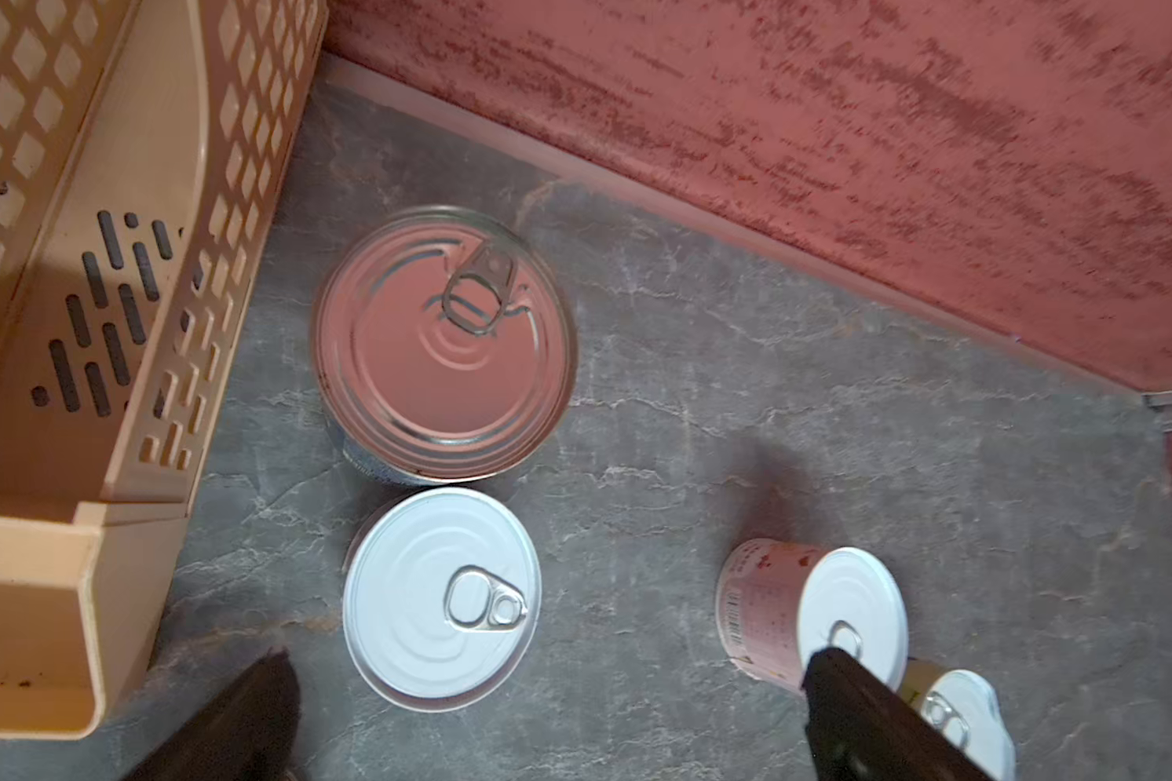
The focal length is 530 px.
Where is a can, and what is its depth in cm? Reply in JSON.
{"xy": [443, 333], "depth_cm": 17.5}
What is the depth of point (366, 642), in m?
0.189
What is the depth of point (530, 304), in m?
0.186
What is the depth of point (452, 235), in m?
0.179
